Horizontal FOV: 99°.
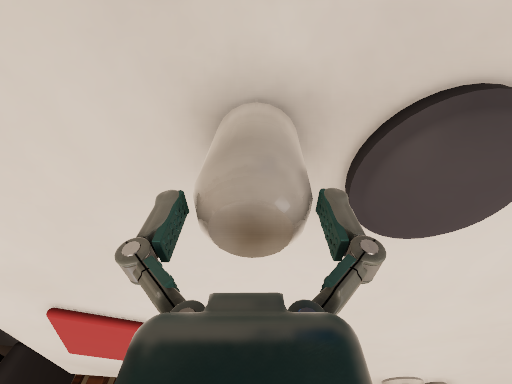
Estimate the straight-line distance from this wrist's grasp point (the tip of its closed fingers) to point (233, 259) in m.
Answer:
0.184

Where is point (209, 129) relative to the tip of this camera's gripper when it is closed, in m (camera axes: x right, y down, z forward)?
(-0.034, -0.053, 0.053)

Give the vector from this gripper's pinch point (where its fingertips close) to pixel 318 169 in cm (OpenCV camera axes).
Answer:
(5.7, -2.3, 7.2)

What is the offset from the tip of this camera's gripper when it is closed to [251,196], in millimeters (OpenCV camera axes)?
(0, -2, -29)

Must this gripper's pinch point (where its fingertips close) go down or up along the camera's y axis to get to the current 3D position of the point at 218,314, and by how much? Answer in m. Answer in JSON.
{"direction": "down", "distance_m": 0.028}

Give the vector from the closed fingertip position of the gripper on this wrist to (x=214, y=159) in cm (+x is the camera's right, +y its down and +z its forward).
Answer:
(-1.7, -1.9, -1.6)

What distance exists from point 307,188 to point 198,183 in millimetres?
53

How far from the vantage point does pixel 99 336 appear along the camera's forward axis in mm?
436

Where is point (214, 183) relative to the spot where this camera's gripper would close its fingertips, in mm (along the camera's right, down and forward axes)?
(-16, -8, -23)

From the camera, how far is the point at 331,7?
0.124m

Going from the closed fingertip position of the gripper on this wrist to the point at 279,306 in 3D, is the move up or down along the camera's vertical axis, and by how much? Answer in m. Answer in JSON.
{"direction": "down", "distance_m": 0.027}

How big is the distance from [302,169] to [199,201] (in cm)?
5.2

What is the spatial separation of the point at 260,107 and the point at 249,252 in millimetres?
93

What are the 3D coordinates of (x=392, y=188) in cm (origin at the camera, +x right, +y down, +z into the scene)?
(10.8, -0.3, 17.5)

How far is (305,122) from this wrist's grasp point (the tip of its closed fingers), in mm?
83

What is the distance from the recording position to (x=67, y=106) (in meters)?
0.165

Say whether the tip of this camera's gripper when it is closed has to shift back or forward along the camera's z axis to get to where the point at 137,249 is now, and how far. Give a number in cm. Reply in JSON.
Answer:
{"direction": "back", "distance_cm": 3.5}

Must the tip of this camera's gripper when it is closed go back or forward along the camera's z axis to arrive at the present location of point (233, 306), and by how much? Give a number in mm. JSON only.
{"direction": "back", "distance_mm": 60}

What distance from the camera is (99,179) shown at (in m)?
0.208

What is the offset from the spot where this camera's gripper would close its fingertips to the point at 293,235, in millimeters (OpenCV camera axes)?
(20, 17, -15)
